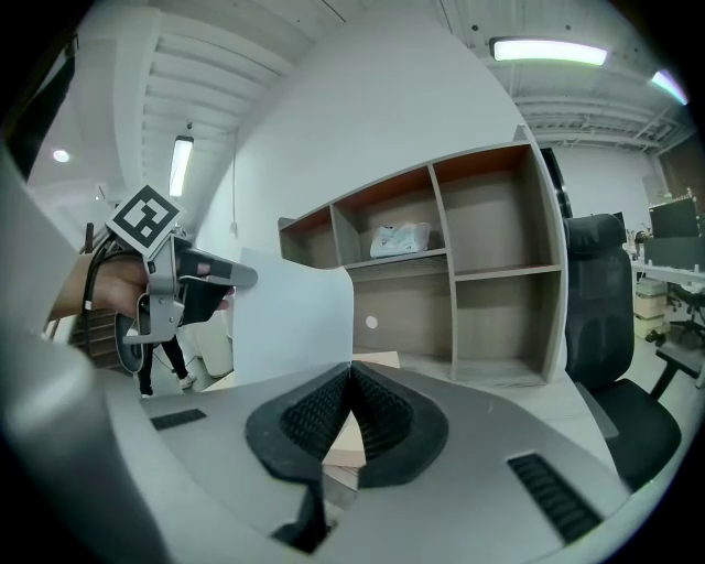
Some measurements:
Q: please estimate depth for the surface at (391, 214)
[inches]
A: 20.9 inches or so.
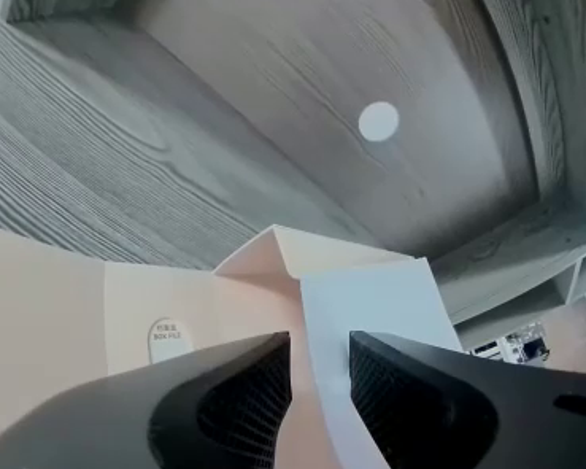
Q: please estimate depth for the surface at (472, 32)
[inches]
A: 6.1 inches or so.
